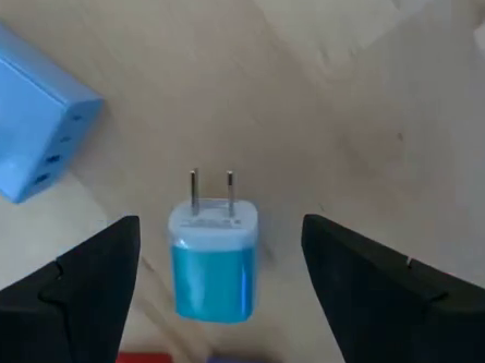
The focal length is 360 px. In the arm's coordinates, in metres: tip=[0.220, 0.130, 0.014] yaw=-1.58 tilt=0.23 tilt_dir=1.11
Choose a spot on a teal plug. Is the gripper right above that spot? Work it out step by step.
Teal plug: pixel (214, 262)
Spot straight below the gripper: (227, 229)
Error right in the image ≈ -0.003 m
Error up in the image ≈ -0.010 m
Image right, in the arm's axes = (cos(yaw), sin(yaw)) = (cos(-1.58), sin(-1.58)) = (-0.009, -1.000)
Image up, in the arm's axes = (-sin(yaw), cos(yaw)) = (1.000, -0.009)
Move = error right × image right + error up × image up = -0.003 × (-0.009, -1.000) + (-0.010) × (1.000, -0.009) = (-0.010, 0.003) m
New position = tip + move = (0.220, 0.130) + (-0.010, 0.003) = (0.210, 0.133) m
Length of the move = √((-0.010)² + 0.003²) = 0.010 m
Lined up (within 0.02 m)? 0.010 < 0.02, so yes
